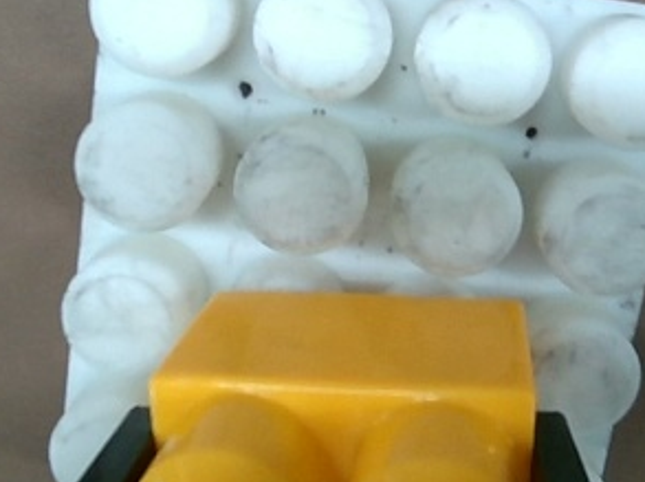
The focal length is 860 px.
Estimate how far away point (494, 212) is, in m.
0.175
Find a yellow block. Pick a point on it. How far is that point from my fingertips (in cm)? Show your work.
Where the fingertips would meet: at (347, 448), depth ≈ 16.4 cm
Yellow block: at (362, 423), depth ≈ 13.2 cm
Forward = object depth - fingertip depth = 13.2 - 16.4 = -3.2 cm
Right of the fingertips ≈ 0.4 cm
Down from the fingertips ≈ -1.6 cm
Total distance = √(forward² + right² + down²) = √((-3.2)² + 0.4² + (-1.6)²) = 3.6 cm
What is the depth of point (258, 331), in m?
0.151
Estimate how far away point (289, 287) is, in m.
0.183
